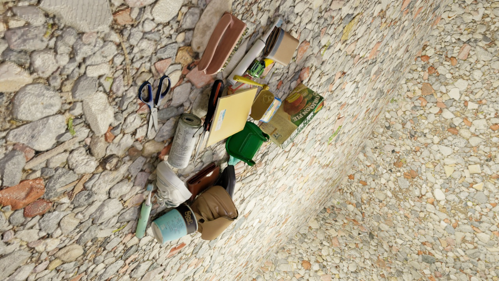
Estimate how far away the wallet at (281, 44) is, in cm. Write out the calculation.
Edges: (287, 32), (273, 60)
Physical span across the view ≈ 9.1 cm
Span in pixels = √((287 - 273)² + (60 - 32)²) = 31 px
Focal length ≈ 360 px
Depth = focal length × physical span / span in pixels = 360 × 9.1 / 31 = 105.7 cm
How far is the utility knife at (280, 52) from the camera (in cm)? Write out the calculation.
Edges: (291, 35), (274, 61)
Physical span across the view ≈ 9.3 cm
Span in pixels = √((291 - 274)² + (61 - 35)²) = 31 px
Depth = focal length × physical span / span in pixels = 360 × 9.3 / 31 = 108.0 cm
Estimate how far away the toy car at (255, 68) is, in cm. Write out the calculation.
Edges: (262, 60), (251, 76)
Physical span across the view ≈ 5.4 cm
Span in pixels = √((262 - 251)² + (76 - 60)²) = 19 px
Depth = focal length × physical span / span in pixels = 360 × 5.4 / 19 = 102.3 cm
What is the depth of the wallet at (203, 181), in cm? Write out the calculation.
Edges: (188, 190), (219, 166)
Physical span across the view ≈ 13.2 cm
Span in pixels = √((219 - 188)² + (190 - 166)²) = 39 px
Depth = focal length × physical span / span in pixels = 360 × 13.2 / 39 = 121.8 cm
